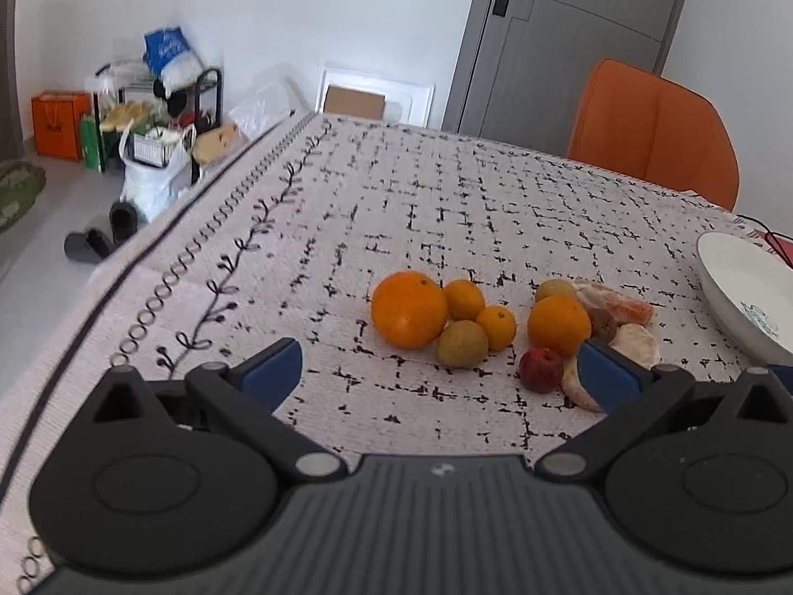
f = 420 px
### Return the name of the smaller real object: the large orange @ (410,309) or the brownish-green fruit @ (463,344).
brownish-green fruit

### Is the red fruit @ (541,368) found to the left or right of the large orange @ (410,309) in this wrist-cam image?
right

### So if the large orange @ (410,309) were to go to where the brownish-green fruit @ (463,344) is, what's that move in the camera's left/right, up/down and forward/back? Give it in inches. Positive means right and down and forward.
1.0, 0.7, 0.0

